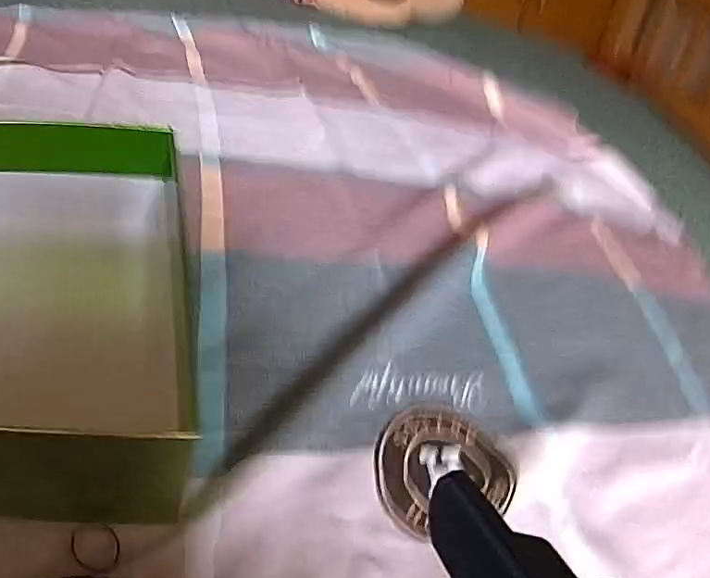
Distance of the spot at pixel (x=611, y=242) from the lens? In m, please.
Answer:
About 0.576 metres.
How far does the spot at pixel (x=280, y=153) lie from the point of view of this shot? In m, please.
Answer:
About 0.477 metres.
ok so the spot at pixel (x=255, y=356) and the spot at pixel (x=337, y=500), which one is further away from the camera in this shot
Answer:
The spot at pixel (x=255, y=356).
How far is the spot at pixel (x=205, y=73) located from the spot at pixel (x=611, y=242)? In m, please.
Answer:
About 0.468 metres.
